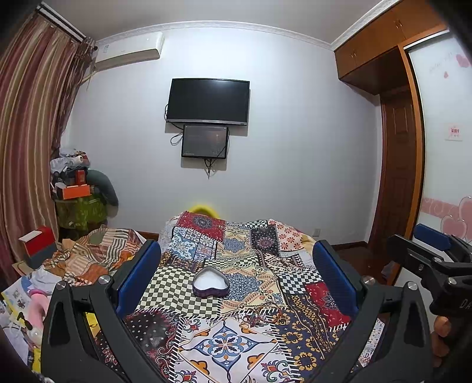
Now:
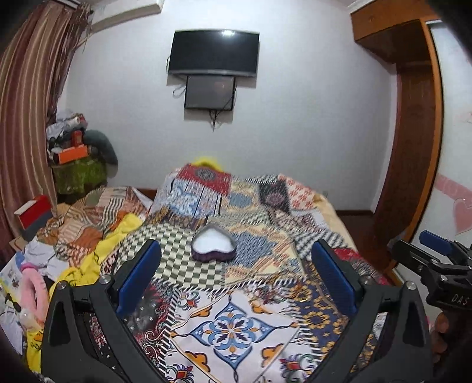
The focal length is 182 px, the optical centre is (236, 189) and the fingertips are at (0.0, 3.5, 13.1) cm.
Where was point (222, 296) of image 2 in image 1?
[218, 322]
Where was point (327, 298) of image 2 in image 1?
[303, 322]
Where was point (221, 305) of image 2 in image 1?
[217, 328]
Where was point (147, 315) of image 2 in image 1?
[159, 335]
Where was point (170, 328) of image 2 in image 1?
[178, 345]
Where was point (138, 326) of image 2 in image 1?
[152, 344]
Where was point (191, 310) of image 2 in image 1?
[194, 332]
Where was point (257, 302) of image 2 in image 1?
[245, 326]
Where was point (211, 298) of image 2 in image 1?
[210, 324]
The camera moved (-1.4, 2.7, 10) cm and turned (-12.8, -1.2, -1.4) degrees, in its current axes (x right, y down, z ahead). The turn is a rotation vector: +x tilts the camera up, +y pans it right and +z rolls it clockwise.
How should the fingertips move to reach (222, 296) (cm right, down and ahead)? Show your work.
Match in image 1: (218, 322)
Lens distortion: too large to triangulate
Estimated depth ≈ 27.4 cm
Right of the camera ≈ -2.4 cm
Down from the camera ≈ 18.5 cm
Offset = (right, down, depth) − fingertips = (-2.4, 18.5, 27.4) − (0.0, 3.5, 13.1) = (-2.4, 15.0, 14.3) cm
Between the fingers? no
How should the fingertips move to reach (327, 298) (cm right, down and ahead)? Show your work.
Match in image 1: (303, 322)
Lens distortion: too large to triangulate
Estimated depth ≈ 24.9 cm
Right of the camera ≈ 16.0 cm
Down from the camera ≈ 19.3 cm
Offset = (right, down, depth) − fingertips = (16.0, 19.3, 24.9) − (0.0, 3.5, 13.1) = (16.0, 15.8, 11.8) cm
Between the fingers? no
